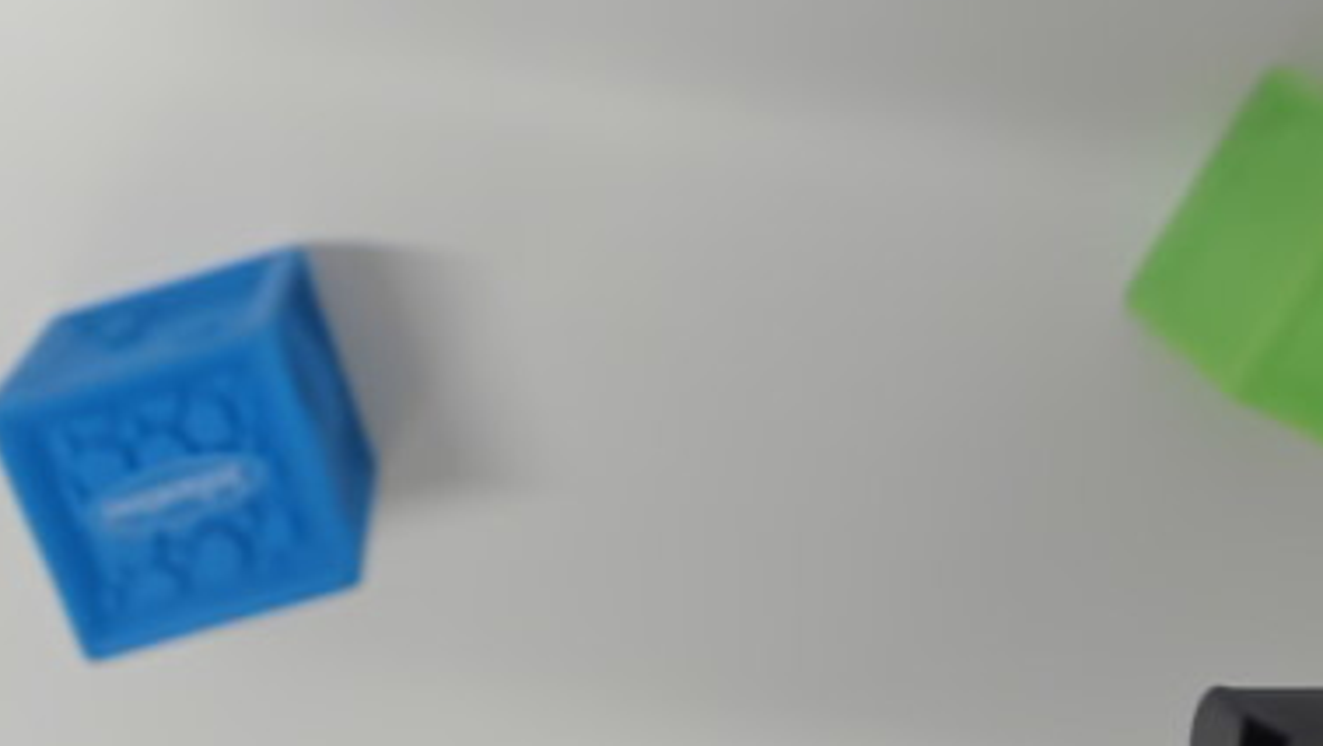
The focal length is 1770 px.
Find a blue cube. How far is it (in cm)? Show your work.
Pixel: (180, 429)
Edge pixels: (23, 505), (355, 406)
Size in the image = √((355 − 23)² + (505 − 406)²) = 346 px
Actual size ≈ 6.7 cm
Depth = focal length × actual size ÷ size in the image = 1770 × 6.7 ÷ 346 = 34.3 cm
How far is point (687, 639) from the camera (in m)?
0.384
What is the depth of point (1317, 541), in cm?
37.8
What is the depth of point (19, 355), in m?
0.366
